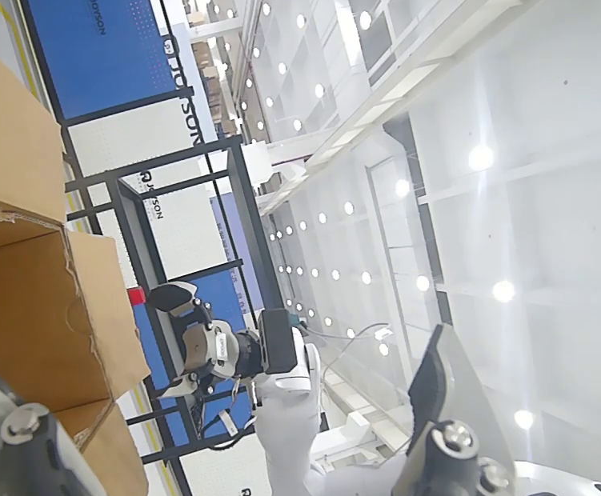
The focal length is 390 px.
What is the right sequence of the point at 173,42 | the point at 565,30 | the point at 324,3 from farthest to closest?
the point at 324,3, the point at 565,30, the point at 173,42

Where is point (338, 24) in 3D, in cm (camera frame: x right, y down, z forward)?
(43.9, -263.5, 503.4)

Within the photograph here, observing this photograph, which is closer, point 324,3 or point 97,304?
point 97,304

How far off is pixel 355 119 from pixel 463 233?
76.21 inches

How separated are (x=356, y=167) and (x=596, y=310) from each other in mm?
3554

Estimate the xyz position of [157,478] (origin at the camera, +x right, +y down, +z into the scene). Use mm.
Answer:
(-1072, 1740, 2556)

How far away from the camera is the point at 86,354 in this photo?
17.26 inches

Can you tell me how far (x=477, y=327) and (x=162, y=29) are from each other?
4578mm

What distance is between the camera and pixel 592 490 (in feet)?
1.279

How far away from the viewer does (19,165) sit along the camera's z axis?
1.100 ft

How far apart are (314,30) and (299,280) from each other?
383.2 cm

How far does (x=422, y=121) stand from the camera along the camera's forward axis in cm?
513.8

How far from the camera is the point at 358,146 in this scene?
6.068 m

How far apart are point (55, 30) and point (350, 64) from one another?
11.038 feet

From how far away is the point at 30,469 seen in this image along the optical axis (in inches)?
2.47

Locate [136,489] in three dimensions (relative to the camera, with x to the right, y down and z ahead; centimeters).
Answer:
(-18.9, 27.9, 38.6)

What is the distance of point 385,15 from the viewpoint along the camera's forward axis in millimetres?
4821

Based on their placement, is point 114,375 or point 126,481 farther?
point 114,375

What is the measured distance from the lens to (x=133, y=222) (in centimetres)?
105.7

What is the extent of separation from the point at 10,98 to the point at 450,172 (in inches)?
200.02

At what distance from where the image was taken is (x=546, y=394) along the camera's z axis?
427.2 centimetres

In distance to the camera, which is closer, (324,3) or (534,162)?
(534,162)

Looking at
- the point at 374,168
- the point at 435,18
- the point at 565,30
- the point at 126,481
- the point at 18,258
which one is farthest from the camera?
the point at 374,168
